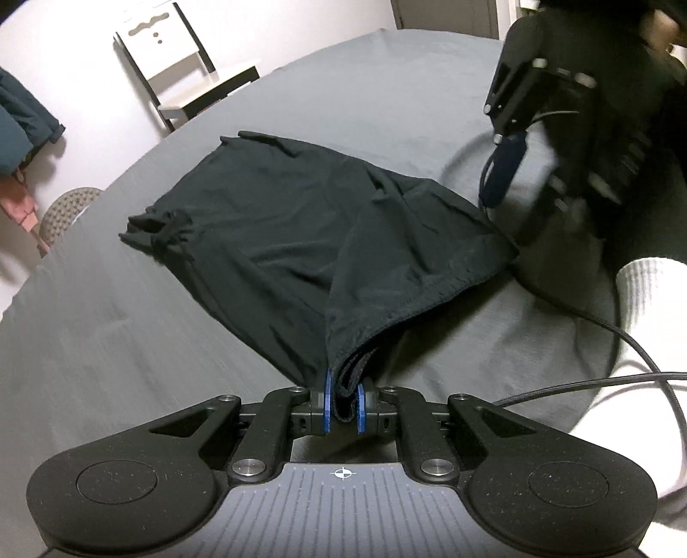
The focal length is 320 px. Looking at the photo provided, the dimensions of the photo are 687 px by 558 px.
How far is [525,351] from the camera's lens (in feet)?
0.529

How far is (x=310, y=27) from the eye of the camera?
1.582 m

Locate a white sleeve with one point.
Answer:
(653, 309)

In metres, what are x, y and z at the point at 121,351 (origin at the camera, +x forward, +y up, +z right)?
(0.228, -0.050, -0.194)

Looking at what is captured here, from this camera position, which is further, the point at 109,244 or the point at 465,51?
the point at 465,51

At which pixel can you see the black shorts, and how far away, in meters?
[275, 241], 0.251 meters

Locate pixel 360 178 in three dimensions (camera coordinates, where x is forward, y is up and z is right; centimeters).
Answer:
(27.2, 10.3, 1.6)

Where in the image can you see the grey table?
[107,344]

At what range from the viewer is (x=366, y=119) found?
35.0 cm

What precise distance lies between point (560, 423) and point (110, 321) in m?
0.367

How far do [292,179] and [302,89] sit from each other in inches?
11.85

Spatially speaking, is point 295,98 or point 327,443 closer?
point 327,443

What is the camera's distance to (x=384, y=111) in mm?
355

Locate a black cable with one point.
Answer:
(636, 344)

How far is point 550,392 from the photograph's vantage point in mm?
141

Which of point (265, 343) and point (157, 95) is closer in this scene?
point (265, 343)

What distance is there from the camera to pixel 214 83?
1.037 meters

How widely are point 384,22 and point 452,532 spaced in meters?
3.047

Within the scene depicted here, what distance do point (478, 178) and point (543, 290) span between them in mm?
123

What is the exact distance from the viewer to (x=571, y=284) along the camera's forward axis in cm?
17.4

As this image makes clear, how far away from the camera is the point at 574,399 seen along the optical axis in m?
0.138
